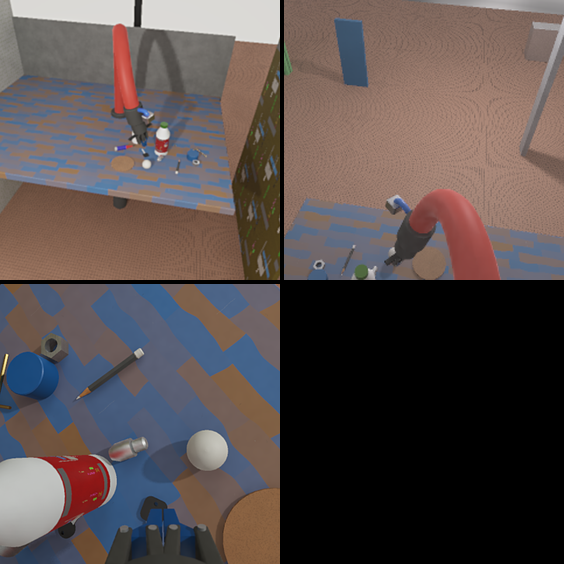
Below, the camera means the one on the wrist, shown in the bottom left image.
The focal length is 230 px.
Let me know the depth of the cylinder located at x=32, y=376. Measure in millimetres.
250
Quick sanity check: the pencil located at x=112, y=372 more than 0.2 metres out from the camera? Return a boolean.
true
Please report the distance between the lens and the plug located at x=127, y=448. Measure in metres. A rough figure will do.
0.22
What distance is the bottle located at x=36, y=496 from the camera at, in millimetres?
139
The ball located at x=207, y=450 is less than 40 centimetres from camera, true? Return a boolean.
true
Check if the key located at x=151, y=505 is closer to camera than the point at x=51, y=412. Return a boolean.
true
